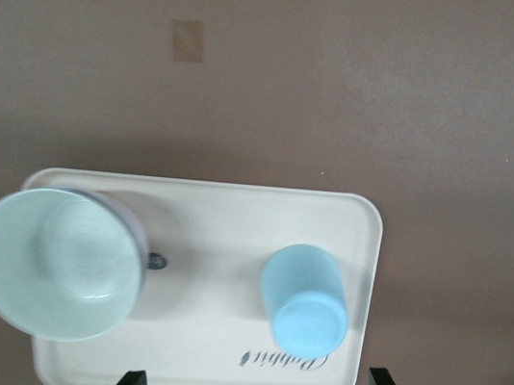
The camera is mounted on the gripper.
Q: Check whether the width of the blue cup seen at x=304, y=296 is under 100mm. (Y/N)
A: Y
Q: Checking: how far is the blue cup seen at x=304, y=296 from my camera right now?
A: 258mm
